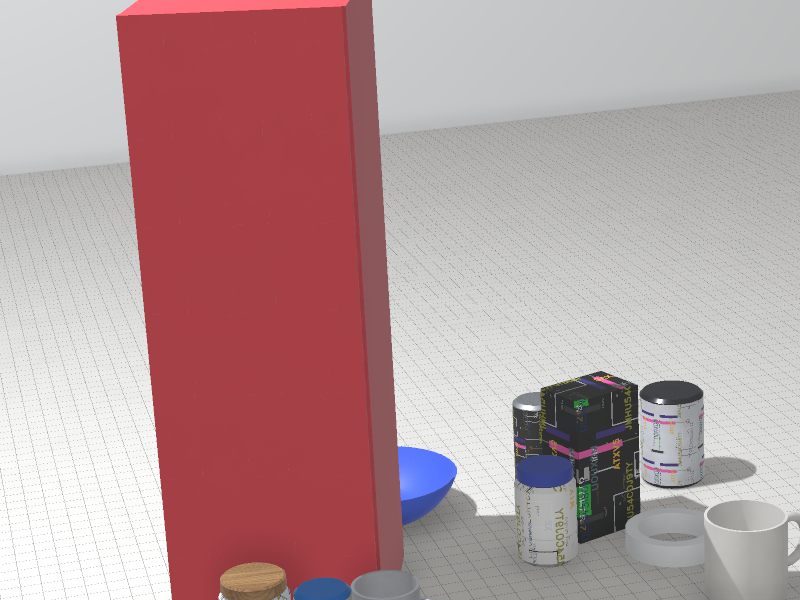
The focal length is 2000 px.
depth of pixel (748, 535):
1.99m
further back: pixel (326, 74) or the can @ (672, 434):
the can @ (672, 434)
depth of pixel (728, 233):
3.35m
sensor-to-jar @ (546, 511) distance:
2.11m
